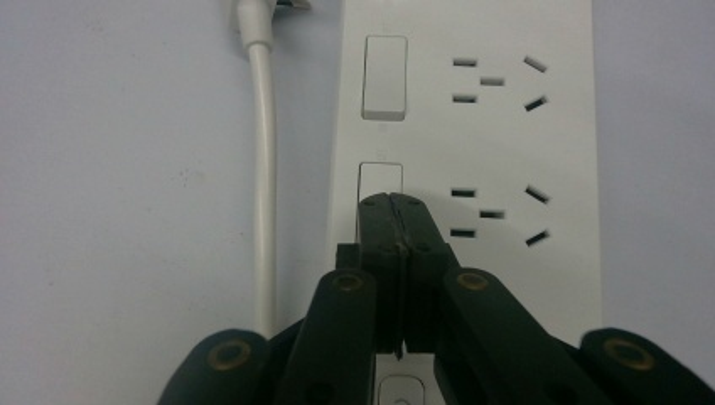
Query: Where would the power strip at [466, 130] land, top or bottom, once the image is given a quarter-turn counterclockwise?
A) bottom
B) top
Result: B
Query: If the photo is cropped starting at the lower edge, would the power strip at [466, 130] be removed before the switch at [385, 48]?
A) yes
B) no
Result: A
Query: Sweeping your gaze down the frame from its upper edge, which would you notice first, the power strip at [466, 130] or the switch at [385, 48]?
A) the switch
B) the power strip
Result: A
